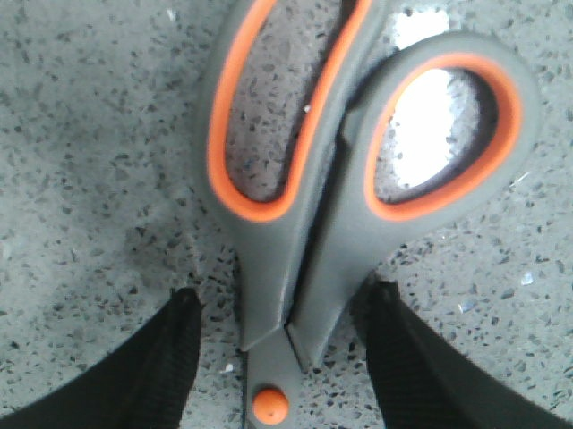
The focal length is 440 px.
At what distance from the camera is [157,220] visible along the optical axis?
124 millimetres

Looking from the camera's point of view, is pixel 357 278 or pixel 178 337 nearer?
pixel 178 337

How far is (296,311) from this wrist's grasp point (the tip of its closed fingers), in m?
0.006

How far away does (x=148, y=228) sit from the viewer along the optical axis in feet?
0.410

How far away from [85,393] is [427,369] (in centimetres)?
5.7

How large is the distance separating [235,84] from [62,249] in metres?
0.069

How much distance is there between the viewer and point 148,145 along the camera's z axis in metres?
0.120

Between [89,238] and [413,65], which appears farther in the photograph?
[89,238]

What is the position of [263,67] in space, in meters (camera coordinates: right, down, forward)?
(-0.006, -0.034, 0.115)

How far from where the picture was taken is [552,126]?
0.115m

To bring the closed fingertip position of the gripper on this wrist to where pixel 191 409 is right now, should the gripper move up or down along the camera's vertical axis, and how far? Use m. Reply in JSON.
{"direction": "down", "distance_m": 0.032}

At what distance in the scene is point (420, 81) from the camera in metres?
0.115

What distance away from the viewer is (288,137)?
11.9 cm

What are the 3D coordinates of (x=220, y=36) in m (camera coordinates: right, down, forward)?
(-0.016, -0.039, 0.108)

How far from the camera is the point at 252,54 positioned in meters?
0.115

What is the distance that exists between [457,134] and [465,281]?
0.135 feet

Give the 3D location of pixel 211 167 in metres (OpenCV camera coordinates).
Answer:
(-0.019, -0.007, 0.110)

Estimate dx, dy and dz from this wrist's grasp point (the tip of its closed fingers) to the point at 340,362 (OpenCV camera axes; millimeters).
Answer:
(16, 16, 16)

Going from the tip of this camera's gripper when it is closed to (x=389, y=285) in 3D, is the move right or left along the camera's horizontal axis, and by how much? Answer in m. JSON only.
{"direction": "right", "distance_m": 0.029}

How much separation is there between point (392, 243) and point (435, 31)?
5.5 centimetres

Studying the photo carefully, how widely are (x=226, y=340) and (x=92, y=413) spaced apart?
7.0cm

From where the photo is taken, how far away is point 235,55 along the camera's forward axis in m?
0.104

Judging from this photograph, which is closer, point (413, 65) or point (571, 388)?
point (413, 65)

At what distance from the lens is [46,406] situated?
0.065 m

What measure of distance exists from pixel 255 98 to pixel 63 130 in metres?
0.053
